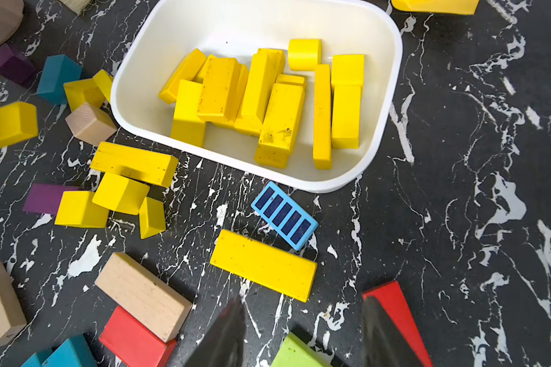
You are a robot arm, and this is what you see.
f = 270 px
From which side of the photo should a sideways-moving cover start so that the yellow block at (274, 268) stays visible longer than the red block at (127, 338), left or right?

left

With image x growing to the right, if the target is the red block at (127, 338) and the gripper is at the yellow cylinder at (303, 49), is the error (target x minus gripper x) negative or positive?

negative

